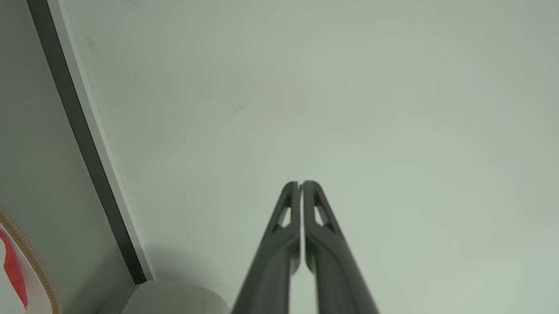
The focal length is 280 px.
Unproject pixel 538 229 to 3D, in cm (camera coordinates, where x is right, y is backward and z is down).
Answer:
(68.9, -67.9, 19.3)

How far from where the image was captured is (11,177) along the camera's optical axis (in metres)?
0.499

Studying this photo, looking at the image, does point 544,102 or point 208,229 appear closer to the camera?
point 544,102

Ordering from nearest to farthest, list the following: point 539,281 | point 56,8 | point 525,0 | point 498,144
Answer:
point 525,0, point 56,8, point 498,144, point 539,281

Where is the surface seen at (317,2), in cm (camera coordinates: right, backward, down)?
(7.0, -50.1, -27.5)

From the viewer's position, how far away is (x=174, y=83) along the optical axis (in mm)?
585

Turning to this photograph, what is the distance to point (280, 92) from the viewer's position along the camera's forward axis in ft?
1.897

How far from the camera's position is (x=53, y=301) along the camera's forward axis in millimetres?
408

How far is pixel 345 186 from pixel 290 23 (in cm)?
38.0

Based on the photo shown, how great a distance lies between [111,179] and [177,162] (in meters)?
0.172

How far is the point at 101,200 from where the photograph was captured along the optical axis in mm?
724

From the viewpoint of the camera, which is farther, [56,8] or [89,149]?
[89,149]

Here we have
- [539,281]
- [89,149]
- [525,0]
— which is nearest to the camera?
[525,0]

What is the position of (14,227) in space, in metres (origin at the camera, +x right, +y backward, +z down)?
(-0.332, -0.351, 0.088)

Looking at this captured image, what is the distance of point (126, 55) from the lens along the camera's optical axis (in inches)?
22.27

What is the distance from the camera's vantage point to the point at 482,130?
0.583 metres

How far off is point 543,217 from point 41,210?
115.8 cm

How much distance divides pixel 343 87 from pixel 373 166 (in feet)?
0.657

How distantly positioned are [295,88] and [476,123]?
1.308ft

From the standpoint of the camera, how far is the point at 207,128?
24.58 inches

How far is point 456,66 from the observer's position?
1.745 feet

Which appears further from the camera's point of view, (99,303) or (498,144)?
(99,303)

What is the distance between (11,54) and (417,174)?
0.842 meters
